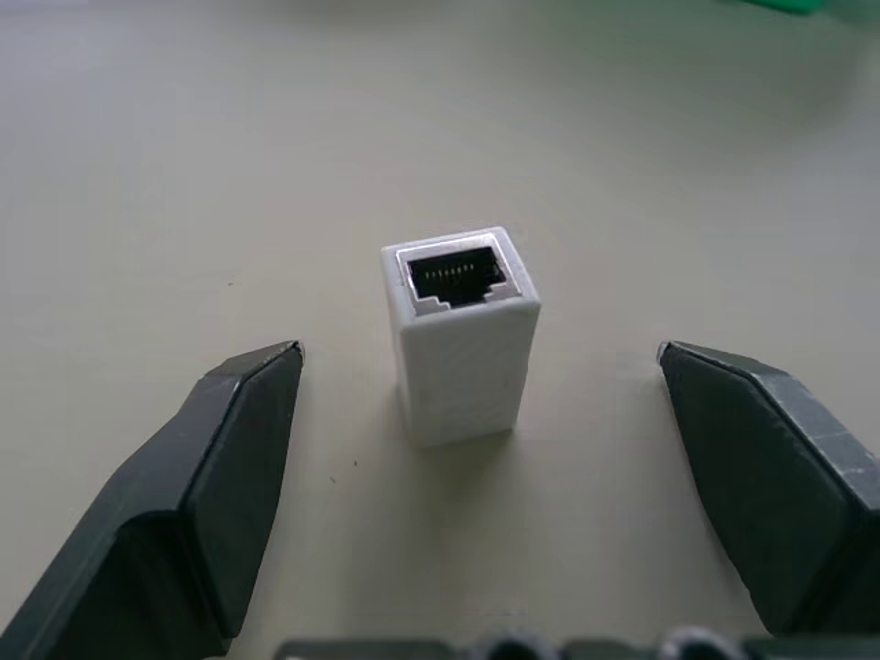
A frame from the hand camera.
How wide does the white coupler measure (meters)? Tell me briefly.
Just about 0.021 m.
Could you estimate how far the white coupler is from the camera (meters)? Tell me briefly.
Approximately 0.080 m.
